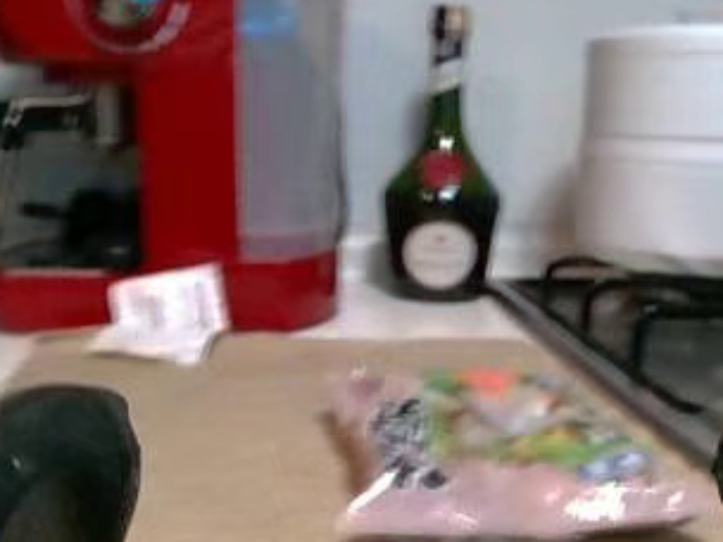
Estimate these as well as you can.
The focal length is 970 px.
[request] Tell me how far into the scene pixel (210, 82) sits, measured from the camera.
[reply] roughly 64.9 cm
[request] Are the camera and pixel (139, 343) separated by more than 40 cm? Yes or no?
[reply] yes
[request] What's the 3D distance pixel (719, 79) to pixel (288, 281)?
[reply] roughly 32.4 cm
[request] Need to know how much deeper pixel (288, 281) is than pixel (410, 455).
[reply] roughly 31.4 cm
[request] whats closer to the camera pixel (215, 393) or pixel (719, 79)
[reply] pixel (215, 393)
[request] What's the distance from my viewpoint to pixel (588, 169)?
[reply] roughly 74.3 cm
